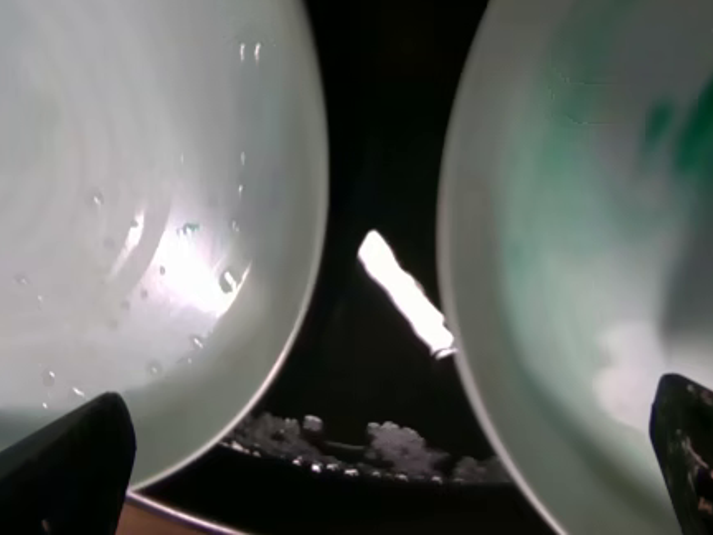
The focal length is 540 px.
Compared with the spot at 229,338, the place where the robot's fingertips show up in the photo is lower.
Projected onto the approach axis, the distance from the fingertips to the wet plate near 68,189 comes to 4.0 centimetres.
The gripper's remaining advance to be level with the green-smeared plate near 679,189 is 2.1 centimetres.
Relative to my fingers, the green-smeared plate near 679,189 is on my right.
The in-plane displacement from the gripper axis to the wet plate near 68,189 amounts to 6.9 centimetres left and 3.1 centimetres up.
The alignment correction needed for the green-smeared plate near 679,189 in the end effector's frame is 5.6 centimetres right and 3.8 centimetres up.
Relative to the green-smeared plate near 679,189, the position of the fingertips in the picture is lower.
